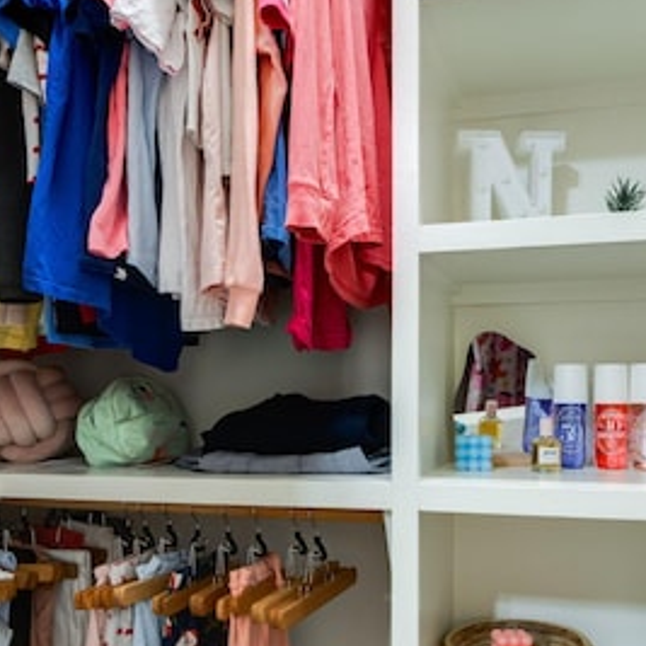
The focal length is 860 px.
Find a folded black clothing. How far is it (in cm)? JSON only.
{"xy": [303, 427], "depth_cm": 134.9}
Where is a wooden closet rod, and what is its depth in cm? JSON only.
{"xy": [204, 509], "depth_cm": 128.7}
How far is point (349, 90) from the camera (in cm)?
110.7
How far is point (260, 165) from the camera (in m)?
1.142
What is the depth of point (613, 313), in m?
1.374
